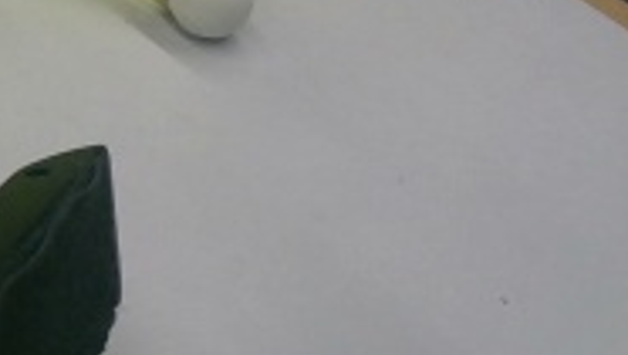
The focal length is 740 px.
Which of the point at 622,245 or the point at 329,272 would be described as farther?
the point at 622,245

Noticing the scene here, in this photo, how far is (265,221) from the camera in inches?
7.36

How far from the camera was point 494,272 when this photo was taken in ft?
0.668

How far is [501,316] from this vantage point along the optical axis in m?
0.193

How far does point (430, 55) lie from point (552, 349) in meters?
0.126

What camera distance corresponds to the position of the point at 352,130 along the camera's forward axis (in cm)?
22.7

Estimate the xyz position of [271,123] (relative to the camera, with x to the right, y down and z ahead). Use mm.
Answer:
(-12, -16, 215)

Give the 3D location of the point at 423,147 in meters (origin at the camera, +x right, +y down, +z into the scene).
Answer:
(0.035, -0.010, 0.233)

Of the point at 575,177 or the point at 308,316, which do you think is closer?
the point at 308,316

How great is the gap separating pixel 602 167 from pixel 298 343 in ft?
0.498

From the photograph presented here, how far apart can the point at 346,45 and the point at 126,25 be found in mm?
78

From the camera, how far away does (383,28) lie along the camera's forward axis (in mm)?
278

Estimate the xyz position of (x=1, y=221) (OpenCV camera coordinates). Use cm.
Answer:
(-3.2, 0.4, 7.6)

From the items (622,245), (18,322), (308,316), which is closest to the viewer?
(18,322)

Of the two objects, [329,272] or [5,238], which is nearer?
[5,238]

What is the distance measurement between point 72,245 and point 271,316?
0.091 metres

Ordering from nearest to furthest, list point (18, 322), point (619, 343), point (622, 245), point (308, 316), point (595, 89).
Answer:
point (18, 322) → point (308, 316) → point (619, 343) → point (622, 245) → point (595, 89)

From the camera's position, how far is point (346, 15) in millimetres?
275

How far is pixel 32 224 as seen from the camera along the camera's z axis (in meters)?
0.075

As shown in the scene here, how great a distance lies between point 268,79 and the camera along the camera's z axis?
229mm

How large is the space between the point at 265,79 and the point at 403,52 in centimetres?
6.6

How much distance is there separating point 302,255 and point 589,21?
0.800 feet

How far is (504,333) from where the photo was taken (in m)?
0.190
